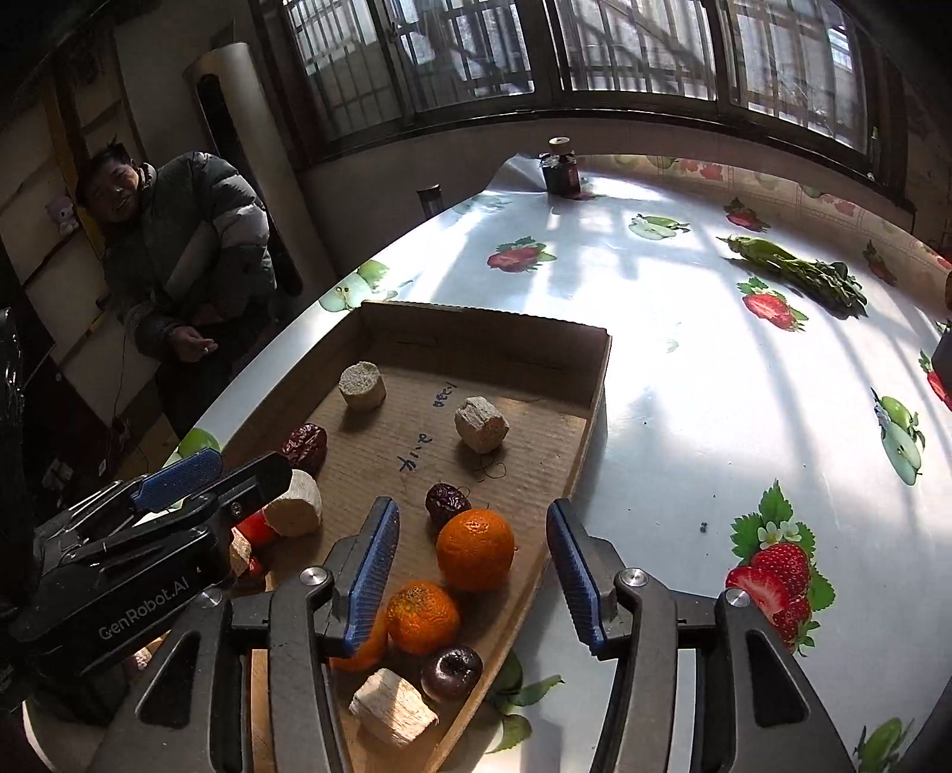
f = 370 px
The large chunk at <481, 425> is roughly 30 mm across.
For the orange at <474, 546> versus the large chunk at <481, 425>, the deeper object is the large chunk.
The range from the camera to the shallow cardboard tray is 238 mm.
